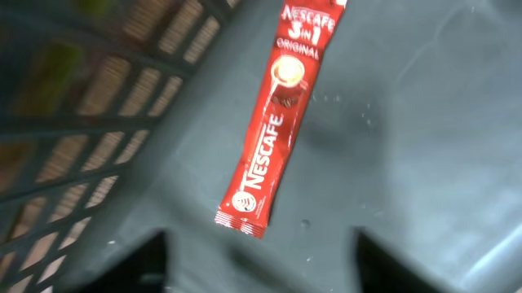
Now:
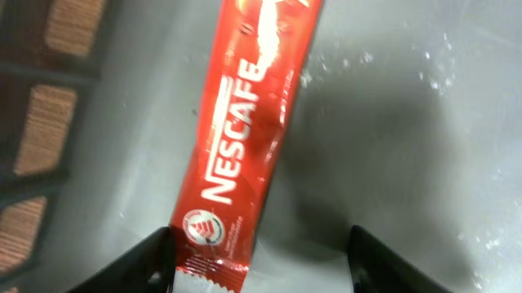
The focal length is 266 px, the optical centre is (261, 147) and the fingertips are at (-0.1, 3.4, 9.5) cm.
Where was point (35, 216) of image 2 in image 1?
[112, 144]
